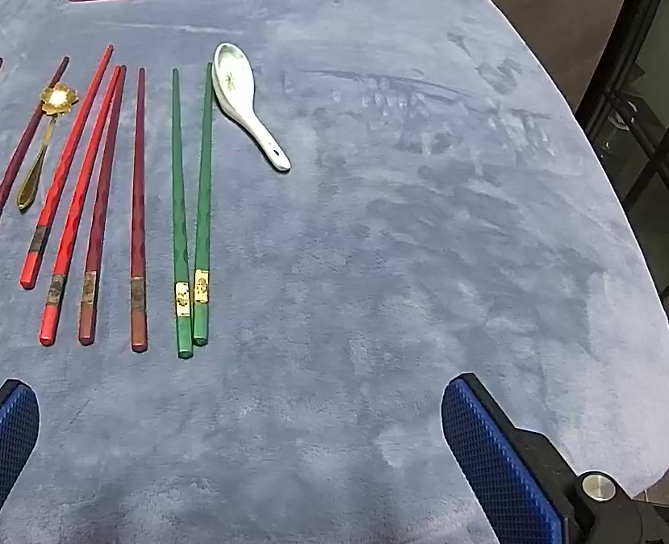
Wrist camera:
In this image, the depth of point [95, 412] is roughly 204 millimeters.
The distance between the lens and point [363, 148] is 330 millimeters.
The distance between the camera and point [50, 441] comes out to 192 millimeters.
As the crow flies, point [370, 31] to point [363, 148] is 170 millimeters.
In camera coordinates, point [169, 311] has a depth of 241 millimeters.
distance from point [169, 311] to point [50, 441] is roughly 88 millimeters
